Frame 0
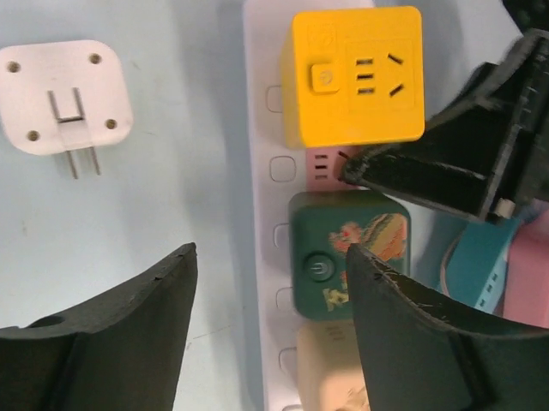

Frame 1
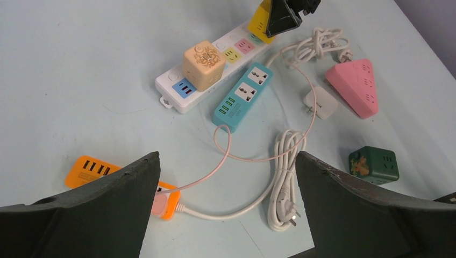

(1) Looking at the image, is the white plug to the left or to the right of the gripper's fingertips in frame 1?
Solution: Right.
